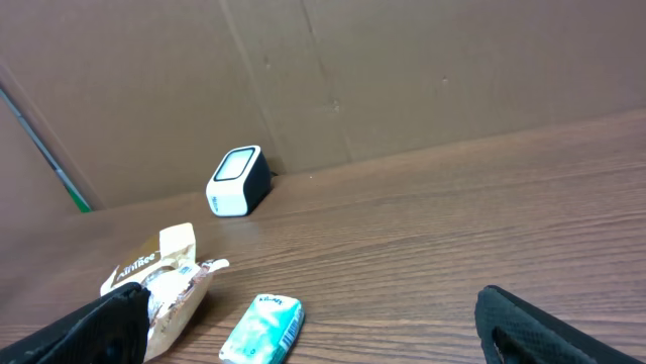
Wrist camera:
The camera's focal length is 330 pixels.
Question: If the robot must leave behind whichever item appears nearer the top of the photo, which of the pale pouch at (x=159, y=266) or the pale green packet at (x=258, y=343) does it take?
Answer: the pale green packet

Question: Which edge of the image, left or right, is the gripper closer to than the pale green packet at (x=258, y=343) is?
Answer: right

Question: Which direction, right or left from the camera's perspective, does the pale pouch at (x=159, y=266) travel if someone pushes it directly away from the pale green packet at (x=258, y=343)?
Answer: left

